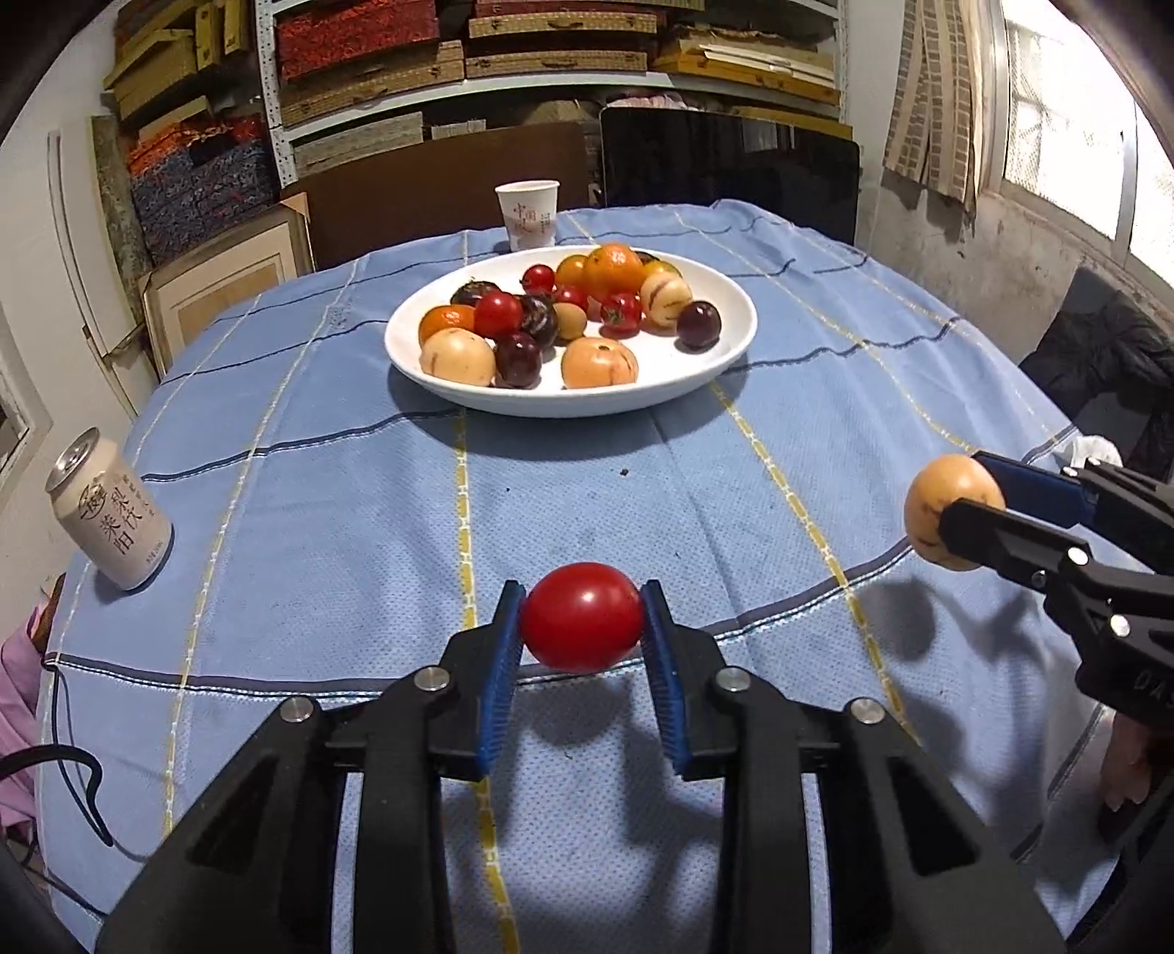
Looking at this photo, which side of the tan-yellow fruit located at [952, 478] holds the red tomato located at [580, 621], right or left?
left
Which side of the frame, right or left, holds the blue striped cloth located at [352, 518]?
left
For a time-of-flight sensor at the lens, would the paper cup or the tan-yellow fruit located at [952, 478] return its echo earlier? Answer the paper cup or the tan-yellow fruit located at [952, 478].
the tan-yellow fruit
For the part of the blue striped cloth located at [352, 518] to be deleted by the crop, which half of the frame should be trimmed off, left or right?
left
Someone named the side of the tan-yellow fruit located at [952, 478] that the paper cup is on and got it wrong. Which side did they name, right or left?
right
